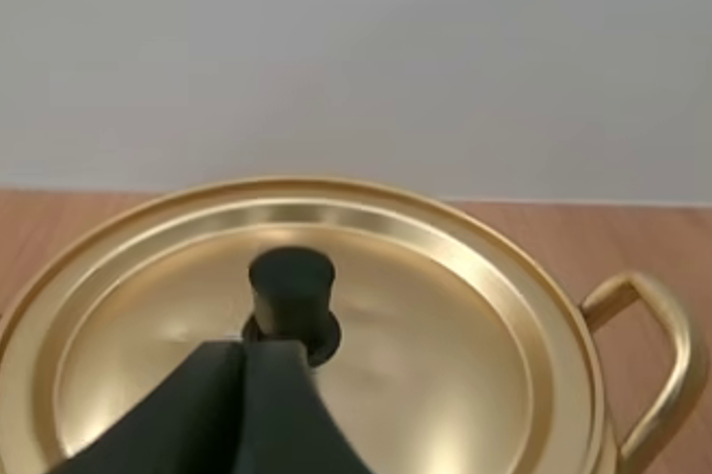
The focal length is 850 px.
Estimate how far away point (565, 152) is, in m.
0.431
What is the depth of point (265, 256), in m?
0.217
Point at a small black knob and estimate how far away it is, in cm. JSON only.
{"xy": [295, 291], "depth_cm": 20.8}
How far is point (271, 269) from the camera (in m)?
0.214
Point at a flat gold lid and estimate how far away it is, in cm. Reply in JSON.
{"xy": [457, 392], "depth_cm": 21.8}
